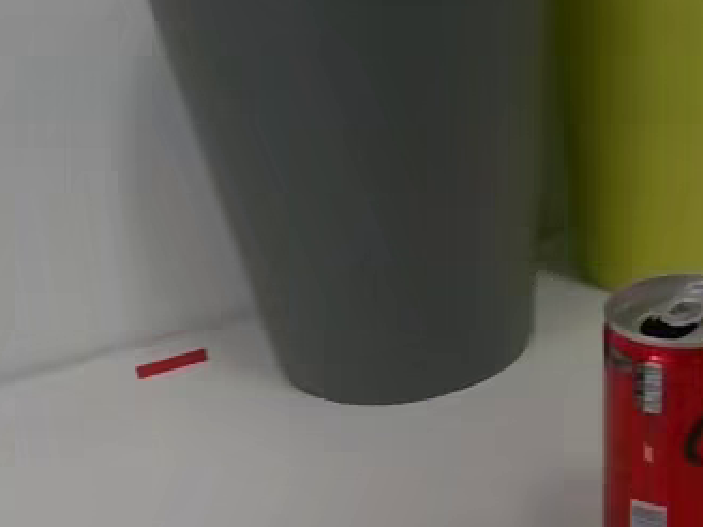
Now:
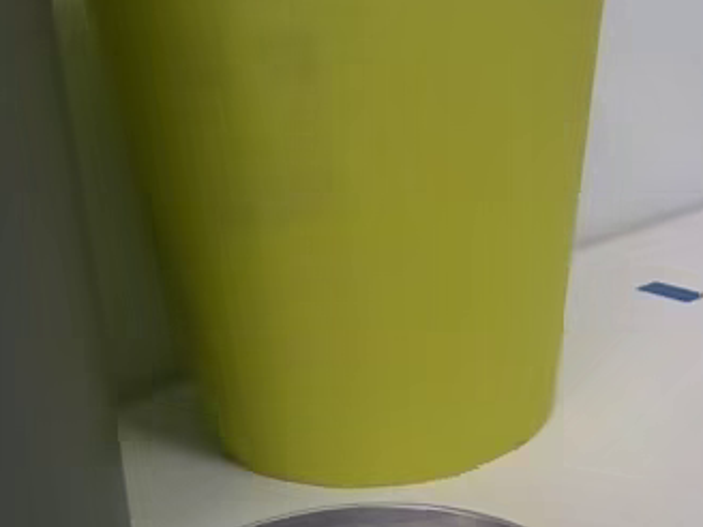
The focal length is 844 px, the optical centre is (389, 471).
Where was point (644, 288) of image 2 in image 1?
out of view
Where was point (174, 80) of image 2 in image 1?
[606, 40]
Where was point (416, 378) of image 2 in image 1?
out of view
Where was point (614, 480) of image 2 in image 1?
out of view
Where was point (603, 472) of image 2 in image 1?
out of view
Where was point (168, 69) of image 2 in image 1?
[603, 33]
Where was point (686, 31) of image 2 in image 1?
out of view
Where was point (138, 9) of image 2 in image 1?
out of view
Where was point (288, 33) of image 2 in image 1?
[682, 15]
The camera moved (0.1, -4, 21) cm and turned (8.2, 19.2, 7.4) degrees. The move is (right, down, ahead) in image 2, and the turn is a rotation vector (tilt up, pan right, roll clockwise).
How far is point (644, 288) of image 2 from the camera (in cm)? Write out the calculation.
In image 1: out of view, so can't triangulate
Depth by eye ≈ 51.5 cm
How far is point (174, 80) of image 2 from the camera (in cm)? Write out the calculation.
In image 1: (606, 40)
Lens distortion: small
Corrected for the turn = (606, 40) rotated by (-8.2, -19.2, -7.4) degrees = (269, 185)
Parallax in y = 185 - 80 = 105 px
Pixels from centre = 185 - 471 = -286 px
Depth = (focal length * move down - pixels from centre * move ahead) / parallax = (844 * (-4) - (-286) * 21) / 105 = (-3376 - (-6006)) / 105 = 2630 / 105 = 25.0 cm
